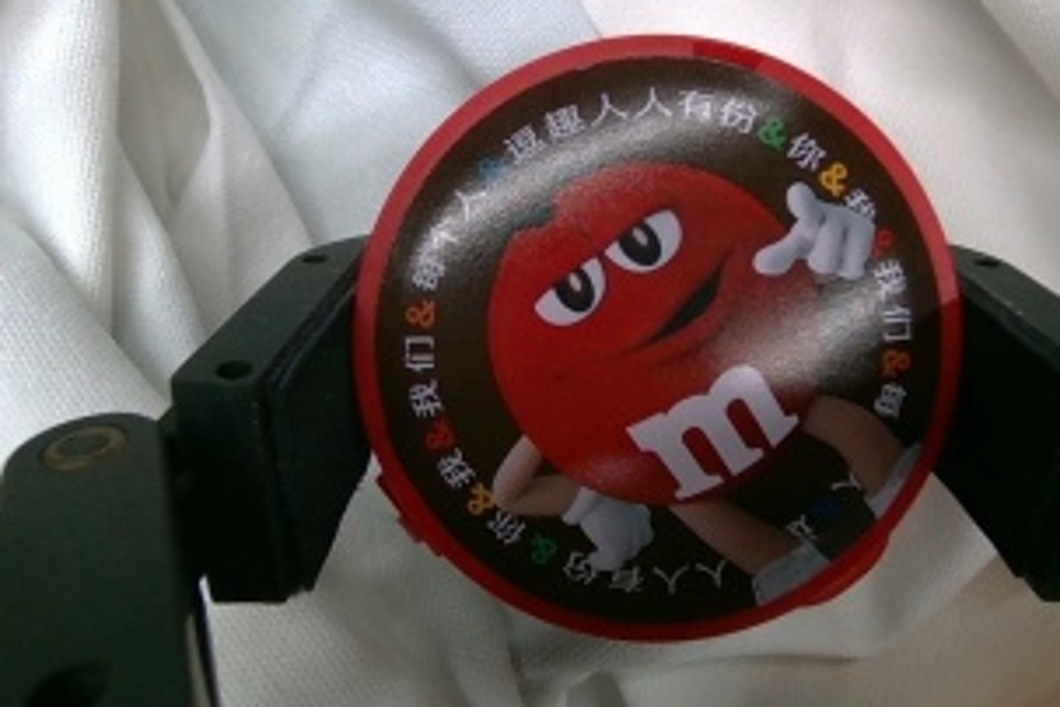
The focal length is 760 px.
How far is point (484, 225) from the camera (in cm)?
7.7
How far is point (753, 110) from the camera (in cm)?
7.5
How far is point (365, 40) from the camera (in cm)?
15.7
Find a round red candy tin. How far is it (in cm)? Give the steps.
Location: (659, 320)
Edge pixels: (659, 36), (659, 638)
Apparent size = 638 − 36 = 602 px
True size ≈ 6.1 cm
Distance from the camera = focal length × true size / apparent size = 760 × 6.1 / 602 = 7.7 cm
